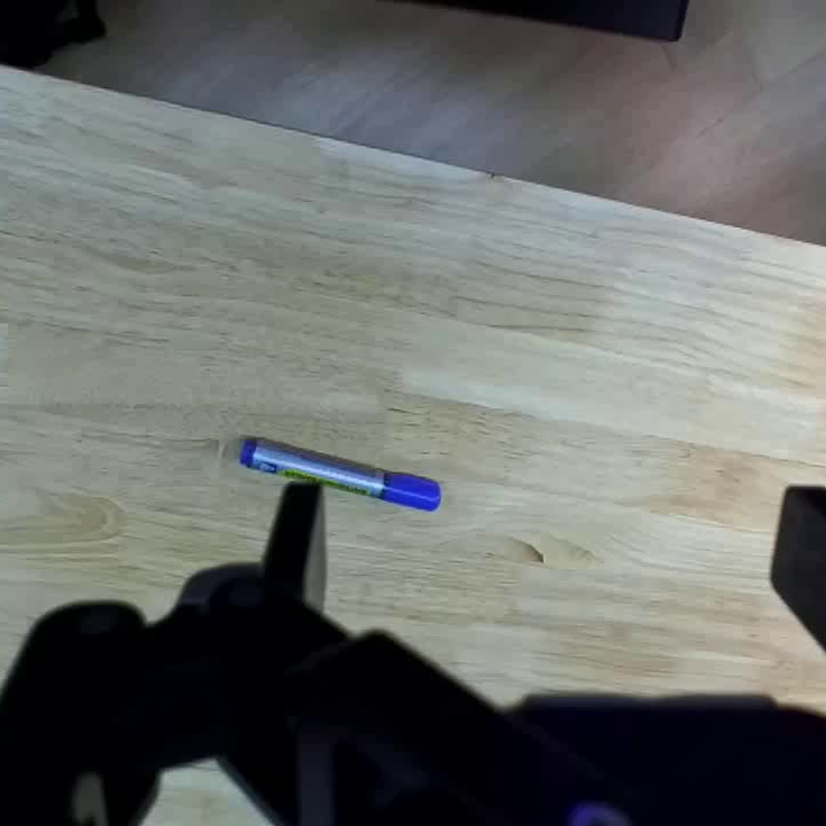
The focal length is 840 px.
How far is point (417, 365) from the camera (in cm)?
51.8
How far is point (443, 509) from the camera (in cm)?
55.2
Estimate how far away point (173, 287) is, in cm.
49.0
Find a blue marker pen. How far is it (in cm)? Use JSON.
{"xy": [269, 457], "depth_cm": 51.0}
